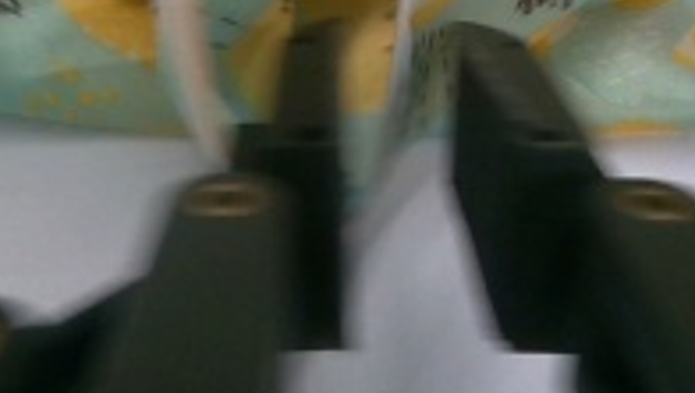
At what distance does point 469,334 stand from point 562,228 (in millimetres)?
47

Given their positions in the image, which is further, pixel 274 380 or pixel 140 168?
pixel 140 168

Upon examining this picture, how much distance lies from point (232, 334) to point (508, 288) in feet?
0.12

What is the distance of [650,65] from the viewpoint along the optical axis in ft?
0.45

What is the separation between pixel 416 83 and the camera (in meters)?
0.12

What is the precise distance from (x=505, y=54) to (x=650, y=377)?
51 millimetres

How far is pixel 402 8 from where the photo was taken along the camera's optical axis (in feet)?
0.35

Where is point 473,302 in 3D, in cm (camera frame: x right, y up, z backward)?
(2.1, -1.7, -12.9)

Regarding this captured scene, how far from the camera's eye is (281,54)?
10.3 centimetres

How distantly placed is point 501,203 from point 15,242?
72mm

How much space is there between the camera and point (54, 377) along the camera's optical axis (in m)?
0.07

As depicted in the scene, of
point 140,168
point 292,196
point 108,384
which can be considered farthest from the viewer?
point 140,168

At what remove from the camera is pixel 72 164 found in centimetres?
12.0

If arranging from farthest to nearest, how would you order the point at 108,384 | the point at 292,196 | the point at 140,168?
1. the point at 140,168
2. the point at 292,196
3. the point at 108,384

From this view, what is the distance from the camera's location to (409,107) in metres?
0.12

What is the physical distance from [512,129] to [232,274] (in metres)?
0.04

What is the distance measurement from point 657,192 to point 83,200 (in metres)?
0.08

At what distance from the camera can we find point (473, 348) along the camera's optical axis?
4.99 inches

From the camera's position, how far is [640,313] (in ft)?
0.21

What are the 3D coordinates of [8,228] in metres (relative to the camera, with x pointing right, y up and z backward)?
(-0.050, -0.005, -0.115)

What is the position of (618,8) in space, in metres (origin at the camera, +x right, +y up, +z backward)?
(0.050, 0.034, -0.138)

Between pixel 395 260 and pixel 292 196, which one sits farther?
pixel 395 260

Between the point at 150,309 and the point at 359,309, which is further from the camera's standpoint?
the point at 359,309
